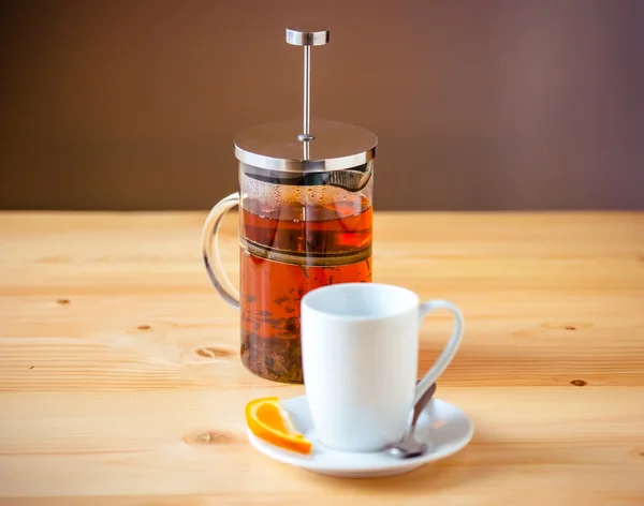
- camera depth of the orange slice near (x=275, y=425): 100 cm
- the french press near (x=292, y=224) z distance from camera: 107 cm
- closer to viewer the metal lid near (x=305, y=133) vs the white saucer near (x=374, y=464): the white saucer
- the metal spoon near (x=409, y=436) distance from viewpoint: 98 cm
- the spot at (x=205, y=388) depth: 110 cm
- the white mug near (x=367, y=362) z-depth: 95 cm
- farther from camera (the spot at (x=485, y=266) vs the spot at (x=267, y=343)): the spot at (x=485, y=266)
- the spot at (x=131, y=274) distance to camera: 136 cm
